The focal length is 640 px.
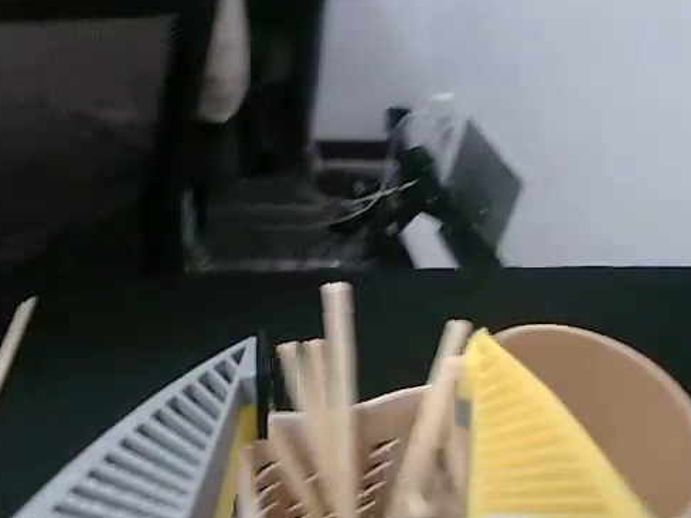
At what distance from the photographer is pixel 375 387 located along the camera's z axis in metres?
0.45

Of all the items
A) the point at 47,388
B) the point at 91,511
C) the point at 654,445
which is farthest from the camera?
the point at 47,388

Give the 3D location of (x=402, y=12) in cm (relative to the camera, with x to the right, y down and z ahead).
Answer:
(16.9, -73.1, 190.2)

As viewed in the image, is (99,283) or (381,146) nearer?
(99,283)

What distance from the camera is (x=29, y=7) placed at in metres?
0.41

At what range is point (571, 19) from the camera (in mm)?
1271

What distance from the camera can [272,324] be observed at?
482 mm

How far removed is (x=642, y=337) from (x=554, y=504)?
0.50m

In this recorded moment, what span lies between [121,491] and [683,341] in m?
0.55

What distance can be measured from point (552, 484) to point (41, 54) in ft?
1.51

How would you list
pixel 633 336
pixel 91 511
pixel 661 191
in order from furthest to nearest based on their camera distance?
pixel 661 191
pixel 633 336
pixel 91 511

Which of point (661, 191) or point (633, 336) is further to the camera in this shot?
point (661, 191)

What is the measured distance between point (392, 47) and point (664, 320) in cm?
158.7

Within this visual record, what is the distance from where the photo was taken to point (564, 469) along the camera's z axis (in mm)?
95

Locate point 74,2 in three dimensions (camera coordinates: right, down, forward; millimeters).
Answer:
(-183, -173, 420)

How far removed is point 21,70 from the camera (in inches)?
17.43

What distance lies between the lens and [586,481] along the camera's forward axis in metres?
0.09

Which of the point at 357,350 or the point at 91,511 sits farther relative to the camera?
the point at 357,350

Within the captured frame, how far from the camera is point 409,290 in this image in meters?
0.54

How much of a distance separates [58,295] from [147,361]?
3.74 inches

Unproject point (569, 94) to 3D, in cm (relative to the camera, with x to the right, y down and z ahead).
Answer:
(44.3, -32.7, 130.1)

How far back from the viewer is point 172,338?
0.46m

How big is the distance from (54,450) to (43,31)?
0.28 meters
